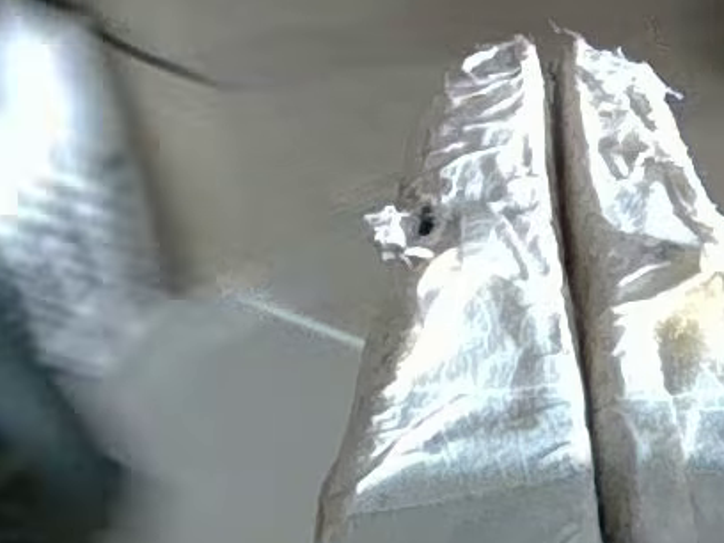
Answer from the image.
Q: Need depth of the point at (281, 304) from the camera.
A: 57.9 cm
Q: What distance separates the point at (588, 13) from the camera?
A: 36.6 cm
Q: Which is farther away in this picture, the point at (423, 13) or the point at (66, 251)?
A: the point at (66, 251)
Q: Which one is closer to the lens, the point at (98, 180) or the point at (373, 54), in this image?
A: the point at (373, 54)
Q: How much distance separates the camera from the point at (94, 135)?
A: 50.2 cm
